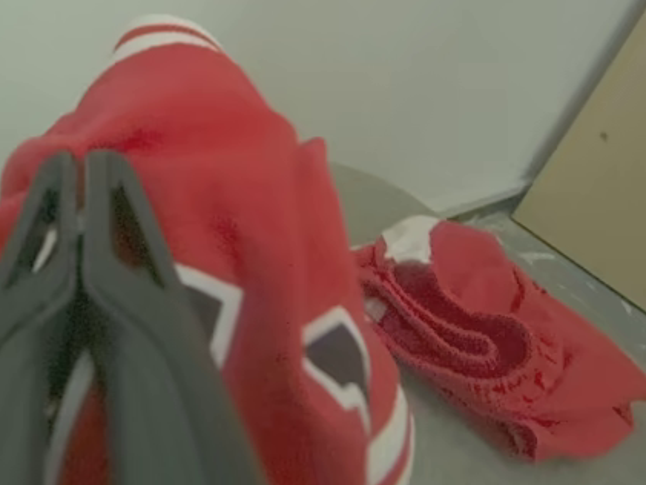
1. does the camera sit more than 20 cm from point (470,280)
yes
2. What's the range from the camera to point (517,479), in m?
0.440
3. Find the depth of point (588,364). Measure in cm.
51.3
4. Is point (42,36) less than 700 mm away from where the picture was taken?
yes
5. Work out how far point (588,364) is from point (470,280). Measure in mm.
81
